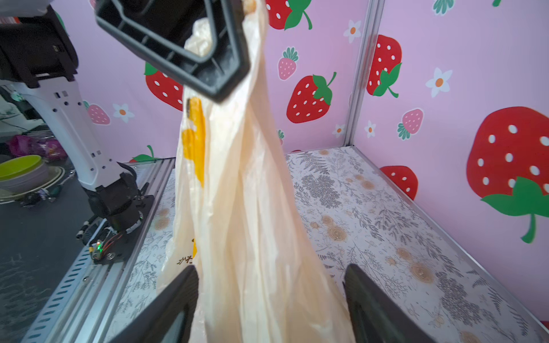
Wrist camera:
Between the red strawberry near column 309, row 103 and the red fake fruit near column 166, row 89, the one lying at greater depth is the red strawberry.
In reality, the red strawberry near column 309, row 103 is 16.0cm wide.
